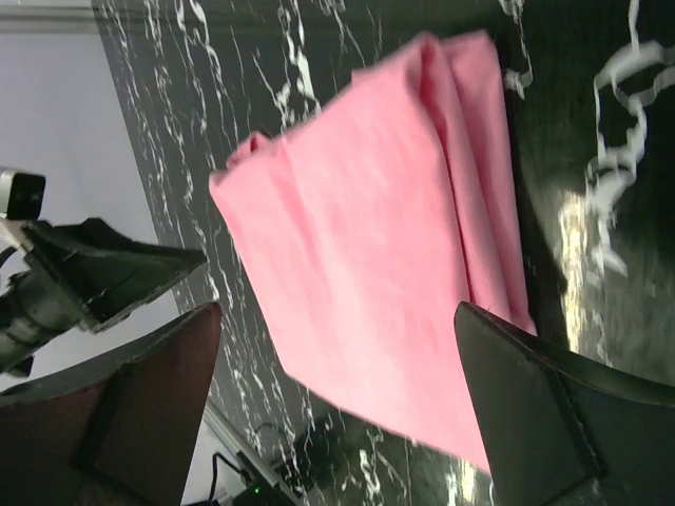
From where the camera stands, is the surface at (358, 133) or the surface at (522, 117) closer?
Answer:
the surface at (522, 117)
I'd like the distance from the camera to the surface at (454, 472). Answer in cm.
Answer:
approximately 28.3 centimetres
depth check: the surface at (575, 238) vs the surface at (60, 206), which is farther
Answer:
the surface at (60, 206)
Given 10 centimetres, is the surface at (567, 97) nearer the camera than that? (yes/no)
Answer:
no
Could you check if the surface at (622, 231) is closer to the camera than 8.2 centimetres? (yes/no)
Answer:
no
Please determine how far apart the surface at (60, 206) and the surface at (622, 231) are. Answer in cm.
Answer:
approximately 77.0 centimetres
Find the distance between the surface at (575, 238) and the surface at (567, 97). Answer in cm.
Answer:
approximately 5.6 centimetres
